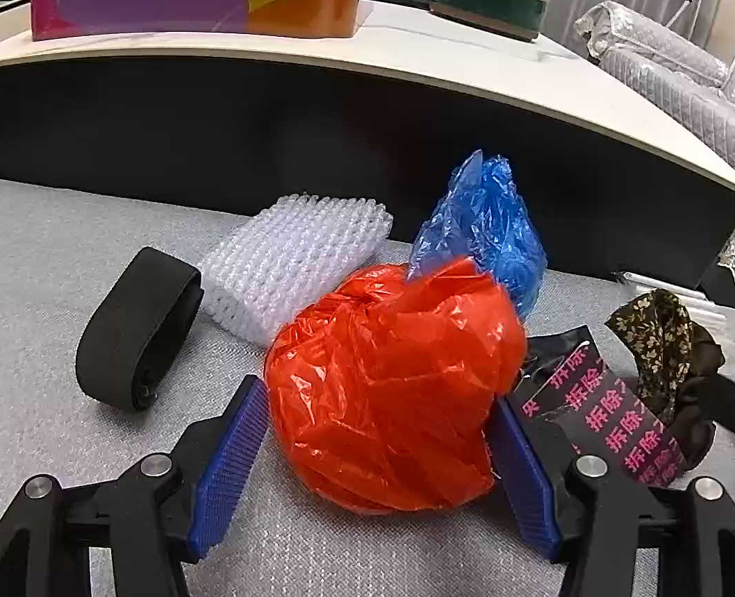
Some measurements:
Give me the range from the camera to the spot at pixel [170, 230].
217mm
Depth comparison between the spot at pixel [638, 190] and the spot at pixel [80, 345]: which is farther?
the spot at pixel [638, 190]
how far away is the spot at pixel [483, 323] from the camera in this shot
102mm
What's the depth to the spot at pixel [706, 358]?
159mm
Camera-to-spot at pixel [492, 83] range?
195mm
